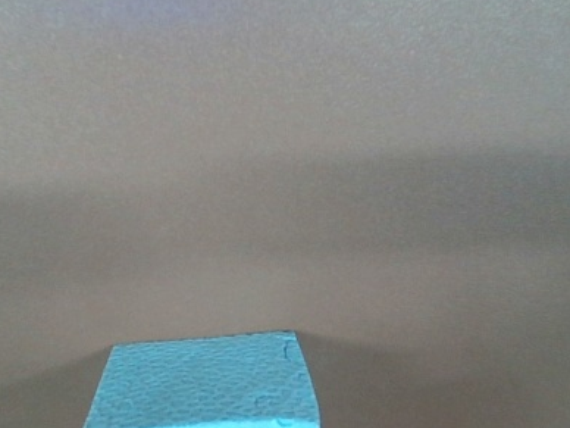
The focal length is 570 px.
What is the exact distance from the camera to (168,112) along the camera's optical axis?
0.545ft

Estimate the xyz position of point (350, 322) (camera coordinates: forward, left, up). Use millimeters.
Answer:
(188, -22, -36)

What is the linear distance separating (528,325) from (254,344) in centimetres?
9.6

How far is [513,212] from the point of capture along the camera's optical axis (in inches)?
7.39

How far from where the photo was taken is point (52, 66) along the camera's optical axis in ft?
0.522

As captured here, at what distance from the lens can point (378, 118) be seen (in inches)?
6.89

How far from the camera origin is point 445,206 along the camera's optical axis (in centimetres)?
18.4

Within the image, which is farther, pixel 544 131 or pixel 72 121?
pixel 544 131

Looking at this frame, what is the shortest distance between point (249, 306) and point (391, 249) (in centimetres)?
4.9

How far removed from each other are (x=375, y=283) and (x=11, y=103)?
0.123 m

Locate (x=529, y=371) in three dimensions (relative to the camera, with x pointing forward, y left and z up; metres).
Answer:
(0.202, -0.086, -0.056)

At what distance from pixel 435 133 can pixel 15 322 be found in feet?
0.472

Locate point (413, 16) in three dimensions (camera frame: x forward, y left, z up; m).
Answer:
(0.170, -0.036, 0.056)

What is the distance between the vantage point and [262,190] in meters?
0.175

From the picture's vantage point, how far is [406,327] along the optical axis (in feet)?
0.628

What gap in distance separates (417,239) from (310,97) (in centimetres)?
5.6

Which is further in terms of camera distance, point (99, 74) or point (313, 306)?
point (313, 306)

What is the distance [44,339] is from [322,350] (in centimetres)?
9.1

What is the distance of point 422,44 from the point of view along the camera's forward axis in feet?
0.565

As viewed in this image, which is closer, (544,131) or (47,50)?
(47,50)

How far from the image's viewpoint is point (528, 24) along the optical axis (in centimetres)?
17.5
